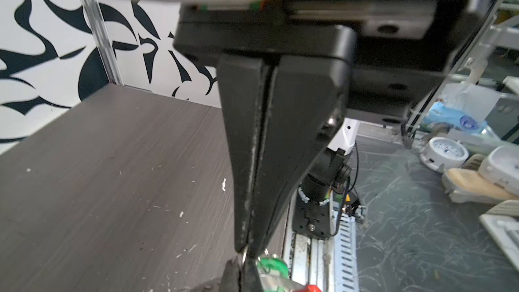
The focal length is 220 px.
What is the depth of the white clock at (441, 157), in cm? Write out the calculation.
Actual span ≈ 9.6 cm
Opposite edges: (431, 169), (456, 140)
Apparent span = √((456 - 431)² + (169 - 140)²) = 38 px
Distance from the camera = focal length · actual span / apparent span = 220 · 9.6 / 38 = 55.6 cm
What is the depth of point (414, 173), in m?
0.550
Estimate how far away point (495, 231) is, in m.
0.431
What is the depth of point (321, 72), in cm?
6.7
